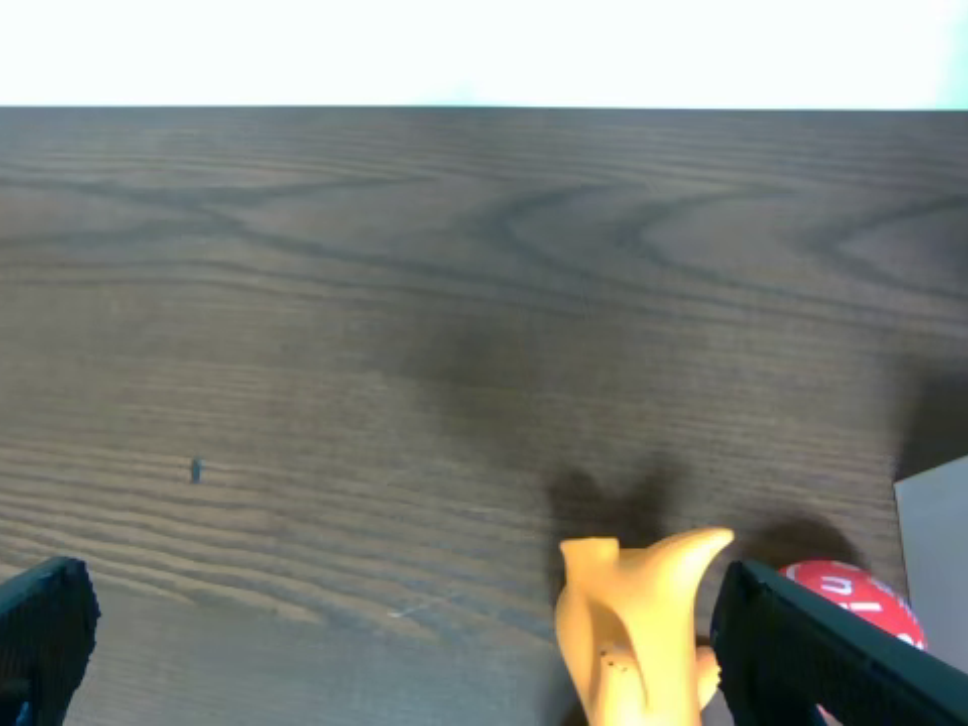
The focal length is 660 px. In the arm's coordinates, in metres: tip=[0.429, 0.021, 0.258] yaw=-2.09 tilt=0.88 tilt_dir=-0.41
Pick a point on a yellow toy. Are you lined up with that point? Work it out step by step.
Yellow toy: pixel (644, 676)
Where the gripper would land if it went straight down: (452, 638)
Gap right in the picture ~ 0.078 m
Gap up in the picture ~ -0.015 m
Picture right, in the arm's axes = (cos(yaw), sin(yaw)) = (cos(-2.09), sin(-2.09)) = (-0.496, -0.868)
Picture up, in the arm's axes = (-sin(yaw), cos(yaw)) = (0.868, -0.496)
Move = gap right * picture right + gap up * picture up = 0.078 * (-0.496, -0.868) + (-0.015) * (0.868, -0.496) = (-0.052, -0.060) m
Goal = tip + move = (0.429, 0.021) + (-0.052, -0.060) = (0.377, -0.039) m
Length of the move = sqrt((-0.052)**2 + (-0.060)**2) = 0.079 m
Lined up (within 0.02 m)? 0.079 >= 0.02, so no
